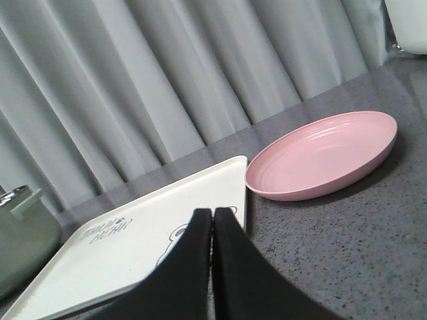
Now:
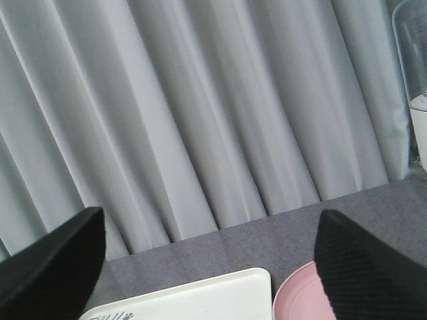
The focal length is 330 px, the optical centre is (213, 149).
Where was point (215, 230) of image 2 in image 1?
[202, 146]
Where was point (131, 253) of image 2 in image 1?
[126, 181]
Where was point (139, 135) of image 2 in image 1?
[113, 59]
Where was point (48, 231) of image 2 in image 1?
[43, 170]
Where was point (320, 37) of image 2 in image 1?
out of view
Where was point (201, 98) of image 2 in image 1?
[168, 10]
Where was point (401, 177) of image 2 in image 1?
[380, 64]
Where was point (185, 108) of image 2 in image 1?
[154, 24]
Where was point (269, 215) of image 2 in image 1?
[252, 124]
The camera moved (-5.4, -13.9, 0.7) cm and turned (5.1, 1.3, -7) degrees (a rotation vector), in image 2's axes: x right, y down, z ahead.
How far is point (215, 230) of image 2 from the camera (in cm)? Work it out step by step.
Same point in image 1: (202, 146)
Lens distortion: small
Without the rotation = (202, 146) rotated by (-5.1, -1.3, 7) degrees = (193, 174)
Disparity in y = 174 - 230 = -56 px
Pixels from centre = 174 - 149 = 25 px
Depth = (focal length * move down - pixels from centre * move ahead) / disparity = (330 * (-13.9) - 25 * 0.7) / (-56) = (-4587 - 17.5) / (-56) = -4604.5 / (-56) = 82.2 cm
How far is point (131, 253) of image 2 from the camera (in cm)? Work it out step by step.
Same point in image 1: (126, 181)
Lens distortion: small
Without the rotation = (126, 181) rotated by (-5.1, -1.3, 7) degrees = (112, 200)
Disparity in y = 200 - 253 = -53 px
Pixels from centre = 200 - 149 = 51 px
Depth = (focal length * move down - pixels from centre * move ahead) / disparity = (330 * (-13.9) - 51 * 0.7) / (-53) = (-4587 - 35.7) / (-53) = -4622.7 / (-53) = 87.2 cm
